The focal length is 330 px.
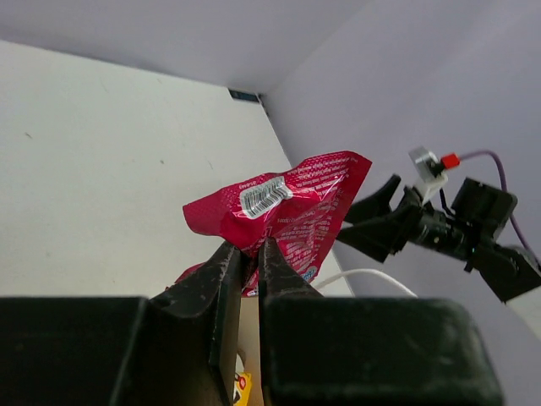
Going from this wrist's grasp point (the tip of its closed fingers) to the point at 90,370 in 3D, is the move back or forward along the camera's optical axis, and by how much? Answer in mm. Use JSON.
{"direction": "back", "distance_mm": 113}

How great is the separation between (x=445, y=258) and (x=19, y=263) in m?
0.788

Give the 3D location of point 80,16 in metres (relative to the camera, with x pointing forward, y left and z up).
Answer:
(0.530, 0.296, 0.306)

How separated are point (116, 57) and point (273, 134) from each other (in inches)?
16.68

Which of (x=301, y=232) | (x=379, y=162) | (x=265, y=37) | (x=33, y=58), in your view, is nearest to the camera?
(x=301, y=232)

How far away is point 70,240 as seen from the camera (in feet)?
1.462

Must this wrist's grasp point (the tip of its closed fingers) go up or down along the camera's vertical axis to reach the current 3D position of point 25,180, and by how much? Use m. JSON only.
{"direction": "up", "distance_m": 0.051}

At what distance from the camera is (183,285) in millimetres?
89

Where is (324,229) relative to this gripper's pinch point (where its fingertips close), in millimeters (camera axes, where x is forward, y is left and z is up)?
(15, -35, 5)

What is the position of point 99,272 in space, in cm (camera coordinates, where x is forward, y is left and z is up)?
(45.2, 22.6, -9.1)

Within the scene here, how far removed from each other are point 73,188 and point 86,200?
0.026m

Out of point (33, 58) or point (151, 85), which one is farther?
point (151, 85)

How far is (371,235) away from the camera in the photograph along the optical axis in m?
0.475

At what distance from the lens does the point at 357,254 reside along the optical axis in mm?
851

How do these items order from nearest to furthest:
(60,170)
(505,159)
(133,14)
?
(60,170) → (133,14) → (505,159)

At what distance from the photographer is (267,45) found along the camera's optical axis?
0.785 meters

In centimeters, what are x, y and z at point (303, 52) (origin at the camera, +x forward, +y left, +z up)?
(86.3, -10.2, 40.3)

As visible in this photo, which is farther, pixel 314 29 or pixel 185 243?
pixel 314 29

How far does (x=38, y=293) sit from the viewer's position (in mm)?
395

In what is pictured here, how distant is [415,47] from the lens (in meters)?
0.725

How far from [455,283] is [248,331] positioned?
1.947ft

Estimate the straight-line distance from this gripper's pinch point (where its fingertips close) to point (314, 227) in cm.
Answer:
3.3

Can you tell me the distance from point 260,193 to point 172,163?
0.516m

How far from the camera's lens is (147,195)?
558 millimetres

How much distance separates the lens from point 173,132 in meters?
0.661

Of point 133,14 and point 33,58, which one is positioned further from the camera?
point 133,14

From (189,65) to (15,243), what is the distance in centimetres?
51.0
